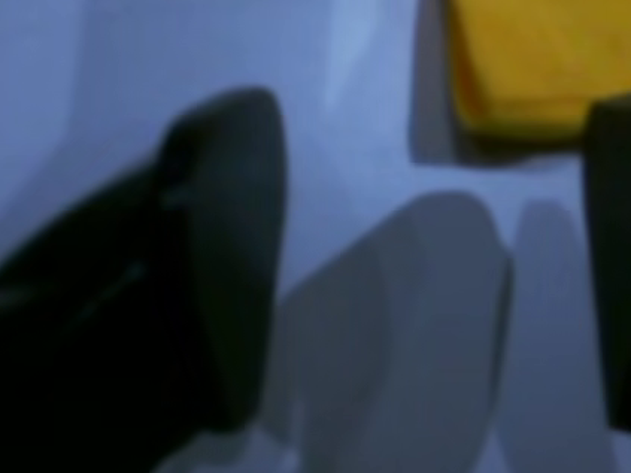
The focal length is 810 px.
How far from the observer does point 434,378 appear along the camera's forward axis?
132 millimetres

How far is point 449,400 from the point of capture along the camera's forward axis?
0.13 meters

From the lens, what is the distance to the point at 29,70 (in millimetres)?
122

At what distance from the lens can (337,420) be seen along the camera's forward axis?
0.13 meters

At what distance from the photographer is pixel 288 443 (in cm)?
12.7

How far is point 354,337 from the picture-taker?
130mm

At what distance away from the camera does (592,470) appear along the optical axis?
13.7cm

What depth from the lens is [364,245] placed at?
13.1 centimetres

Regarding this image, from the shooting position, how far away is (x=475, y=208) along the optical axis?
0.443 feet

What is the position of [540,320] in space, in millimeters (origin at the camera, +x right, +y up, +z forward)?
(39, -14, 137)
